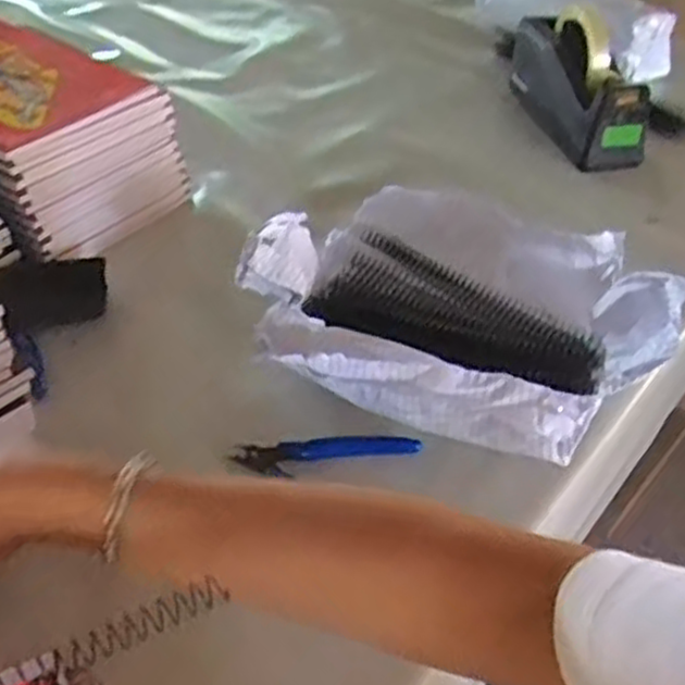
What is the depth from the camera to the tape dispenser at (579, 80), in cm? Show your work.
Opposite edges: (527, 16), (632, 167)
Real size across the view ~ 20.9 cm
Size in pixels = sqrt((632 - 527)**2 + (167 - 16)**2) = 184 px
Focal length ~ 820 px
Distance from the camera = focal length * real size / size in pixels = 820 * 20.9 / 184 = 93.1 cm
